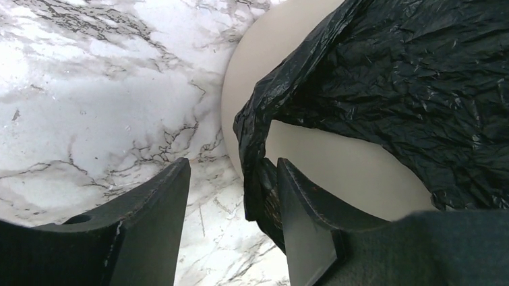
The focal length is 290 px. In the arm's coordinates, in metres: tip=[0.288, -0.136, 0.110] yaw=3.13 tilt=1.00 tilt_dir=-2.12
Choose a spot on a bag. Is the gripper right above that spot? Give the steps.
Bag: at (404, 77)
Where the gripper would land: (232, 164)
Error right in the image ≈ 0.034 m
Error up in the image ≈ 0.040 m
Image right, in the arm's axes = (cos(yaw), sin(yaw)) = (cos(3.13), sin(3.13)) = (-1.000, 0.012)
Image up, in the arm's axes = (-sin(yaw), cos(yaw)) = (-0.012, -1.000)
Move = error right × image right + error up × image up = 0.034 × (-1.000, 0.012) + 0.040 × (-0.012, -1.000) = (-0.034, -0.040) m
New position = tip + move = (0.288, -0.136) + (-0.034, -0.040) = (0.254, -0.176) m
Length of the move = √((-0.034)² + (-0.040)²) = 0.052 m
Lined up (within 0.02 m)? 0.052 ≥ 0.02, so no
